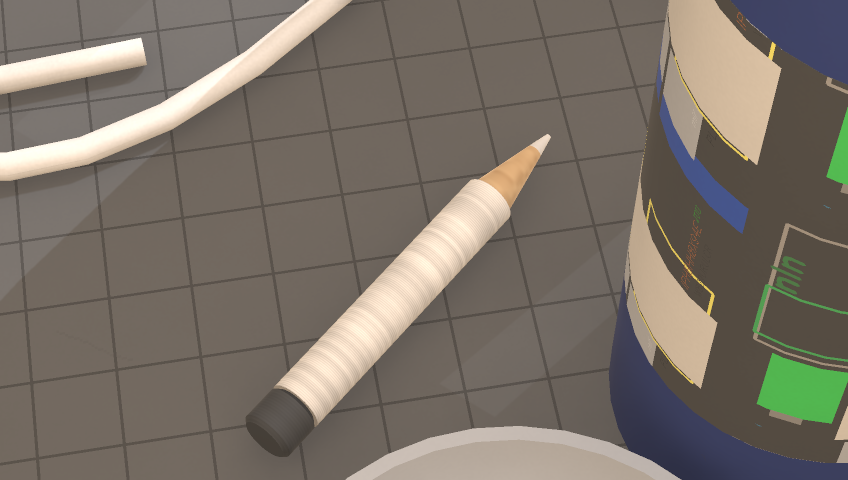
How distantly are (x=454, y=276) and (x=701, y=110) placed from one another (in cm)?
12.9

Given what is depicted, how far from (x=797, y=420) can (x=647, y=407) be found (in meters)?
0.042

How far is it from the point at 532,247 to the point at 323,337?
5.5cm

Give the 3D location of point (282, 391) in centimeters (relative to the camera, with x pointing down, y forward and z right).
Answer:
(3.1, 40.4, -2.9)

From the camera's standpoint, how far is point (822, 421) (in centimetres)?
35.1

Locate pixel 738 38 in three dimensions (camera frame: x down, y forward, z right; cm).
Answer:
(-2.9, 28.5, 4.6)

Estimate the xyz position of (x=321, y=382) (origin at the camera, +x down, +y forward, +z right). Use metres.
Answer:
(0.030, 0.406, -0.021)

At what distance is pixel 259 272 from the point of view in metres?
0.434

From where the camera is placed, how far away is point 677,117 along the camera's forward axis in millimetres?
318

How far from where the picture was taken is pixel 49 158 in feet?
1.454

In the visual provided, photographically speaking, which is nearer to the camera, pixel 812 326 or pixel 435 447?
pixel 812 326

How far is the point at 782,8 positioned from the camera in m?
0.272

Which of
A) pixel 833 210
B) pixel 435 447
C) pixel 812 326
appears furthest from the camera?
pixel 435 447

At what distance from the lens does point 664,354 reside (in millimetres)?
367

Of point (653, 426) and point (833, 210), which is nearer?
point (833, 210)

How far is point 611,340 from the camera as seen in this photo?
424 millimetres

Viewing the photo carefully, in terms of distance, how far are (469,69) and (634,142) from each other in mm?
43

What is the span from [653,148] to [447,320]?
101 millimetres

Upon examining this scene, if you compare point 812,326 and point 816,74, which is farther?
point 812,326

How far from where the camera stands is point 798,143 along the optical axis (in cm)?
29.0

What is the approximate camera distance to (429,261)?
42.1cm

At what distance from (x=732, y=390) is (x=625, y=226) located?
0.092 metres

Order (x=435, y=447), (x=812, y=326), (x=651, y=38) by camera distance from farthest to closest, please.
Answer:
(x=651, y=38), (x=435, y=447), (x=812, y=326)
